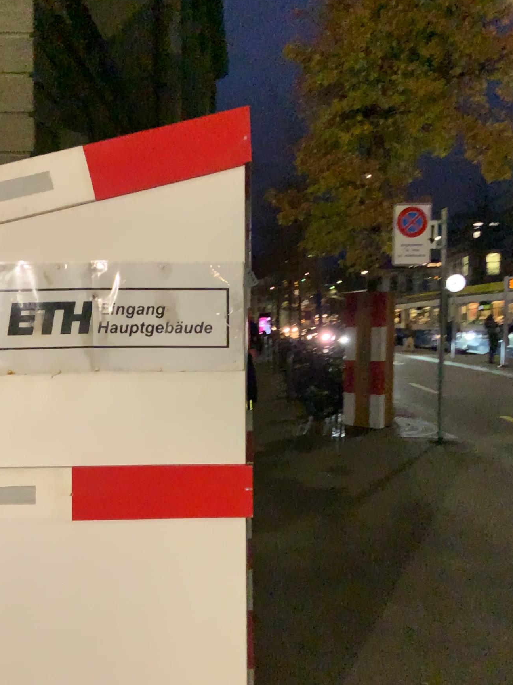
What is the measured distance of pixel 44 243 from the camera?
1721 mm

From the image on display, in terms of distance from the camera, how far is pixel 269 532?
4592mm

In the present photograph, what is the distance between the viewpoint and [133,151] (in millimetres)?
1693

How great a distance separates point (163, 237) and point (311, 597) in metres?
2.47

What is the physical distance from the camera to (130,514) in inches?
67.7

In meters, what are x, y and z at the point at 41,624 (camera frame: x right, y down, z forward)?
(-0.60, 0.79, 1.74)

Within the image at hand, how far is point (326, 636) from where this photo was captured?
302 cm

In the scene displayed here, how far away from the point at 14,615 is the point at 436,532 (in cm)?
349

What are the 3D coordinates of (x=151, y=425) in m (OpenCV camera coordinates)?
(-0.29, 0.23, 1.74)

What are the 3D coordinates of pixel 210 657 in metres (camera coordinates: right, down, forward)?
(-0.13, 0.88, 1.75)

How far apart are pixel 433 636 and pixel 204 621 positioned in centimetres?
175

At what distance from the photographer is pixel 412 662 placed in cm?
280

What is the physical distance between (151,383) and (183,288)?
280 millimetres

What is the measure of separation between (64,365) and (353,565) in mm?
2813

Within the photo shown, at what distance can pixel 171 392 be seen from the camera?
174 cm

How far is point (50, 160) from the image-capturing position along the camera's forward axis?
1.70m

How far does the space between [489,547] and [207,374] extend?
10.9 feet

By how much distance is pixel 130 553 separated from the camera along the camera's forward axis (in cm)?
174
